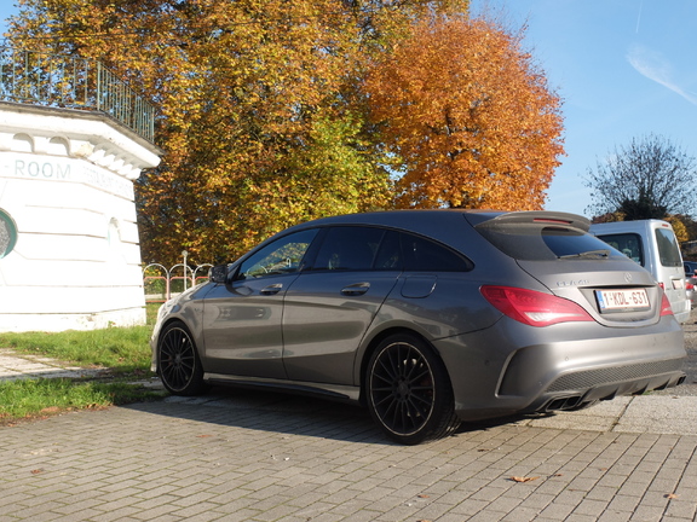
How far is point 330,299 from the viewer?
20.3 ft

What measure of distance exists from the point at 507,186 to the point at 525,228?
24691 mm

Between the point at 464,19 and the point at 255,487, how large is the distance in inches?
1229

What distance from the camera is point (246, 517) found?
4.00 m

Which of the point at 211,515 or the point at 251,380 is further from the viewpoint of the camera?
the point at 251,380

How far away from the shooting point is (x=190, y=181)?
29.0 m

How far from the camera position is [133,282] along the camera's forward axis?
55.9 ft

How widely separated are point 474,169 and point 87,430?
24234 millimetres

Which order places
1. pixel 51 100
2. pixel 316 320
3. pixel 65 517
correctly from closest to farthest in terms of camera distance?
pixel 65 517
pixel 316 320
pixel 51 100

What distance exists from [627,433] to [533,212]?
173cm

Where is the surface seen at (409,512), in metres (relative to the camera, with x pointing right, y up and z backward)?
(0.30, -1.25, -4.02)

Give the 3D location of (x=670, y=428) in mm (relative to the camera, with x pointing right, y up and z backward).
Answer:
(2340, -1216, -5863)

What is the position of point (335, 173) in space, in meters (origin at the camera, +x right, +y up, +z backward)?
(-0.42, 2.88, -26.65)

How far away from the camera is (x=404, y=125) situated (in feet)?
96.5

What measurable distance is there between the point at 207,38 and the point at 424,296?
2413 cm

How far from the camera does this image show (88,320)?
14541 millimetres

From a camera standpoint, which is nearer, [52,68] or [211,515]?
[211,515]

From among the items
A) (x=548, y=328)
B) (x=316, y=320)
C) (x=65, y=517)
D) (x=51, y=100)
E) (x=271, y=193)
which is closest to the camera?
(x=65, y=517)

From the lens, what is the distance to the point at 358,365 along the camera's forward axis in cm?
590

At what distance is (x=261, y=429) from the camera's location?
20.5ft

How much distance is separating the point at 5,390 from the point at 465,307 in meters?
4.71

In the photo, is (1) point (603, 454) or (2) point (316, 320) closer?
(1) point (603, 454)

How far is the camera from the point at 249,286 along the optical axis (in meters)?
7.05
